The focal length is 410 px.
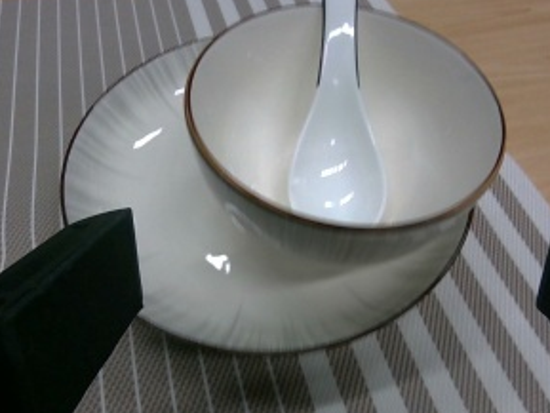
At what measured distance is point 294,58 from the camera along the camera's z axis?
18.5 centimetres

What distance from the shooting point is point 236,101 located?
18.0 centimetres

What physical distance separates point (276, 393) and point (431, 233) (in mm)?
87

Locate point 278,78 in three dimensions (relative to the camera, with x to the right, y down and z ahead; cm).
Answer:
(0.2, -5.7, 18.7)

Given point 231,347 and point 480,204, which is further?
point 480,204

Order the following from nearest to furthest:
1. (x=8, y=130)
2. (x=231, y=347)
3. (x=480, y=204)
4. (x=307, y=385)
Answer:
1. (x=231, y=347)
2. (x=307, y=385)
3. (x=480, y=204)
4. (x=8, y=130)

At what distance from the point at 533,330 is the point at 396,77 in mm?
126

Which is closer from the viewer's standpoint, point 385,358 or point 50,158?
point 385,358

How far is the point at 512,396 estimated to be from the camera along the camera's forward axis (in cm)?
15.7

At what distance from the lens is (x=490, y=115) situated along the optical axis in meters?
0.147

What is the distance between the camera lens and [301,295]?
6.79 inches

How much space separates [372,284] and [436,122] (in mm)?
73

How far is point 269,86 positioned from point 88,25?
18.1 centimetres

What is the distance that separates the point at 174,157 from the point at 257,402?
0.413ft

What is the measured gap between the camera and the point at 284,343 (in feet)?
0.465

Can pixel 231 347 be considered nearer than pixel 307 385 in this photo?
Yes

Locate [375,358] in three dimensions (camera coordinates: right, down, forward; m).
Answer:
(0.042, 0.063, 0.166)

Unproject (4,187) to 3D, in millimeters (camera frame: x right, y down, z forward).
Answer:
(-136, -10, 216)

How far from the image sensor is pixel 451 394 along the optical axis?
158 millimetres

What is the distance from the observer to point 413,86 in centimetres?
17.5

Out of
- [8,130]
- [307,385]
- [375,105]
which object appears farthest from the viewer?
[8,130]

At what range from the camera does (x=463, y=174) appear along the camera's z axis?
0.148 meters

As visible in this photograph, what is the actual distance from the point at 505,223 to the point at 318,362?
0.394 feet
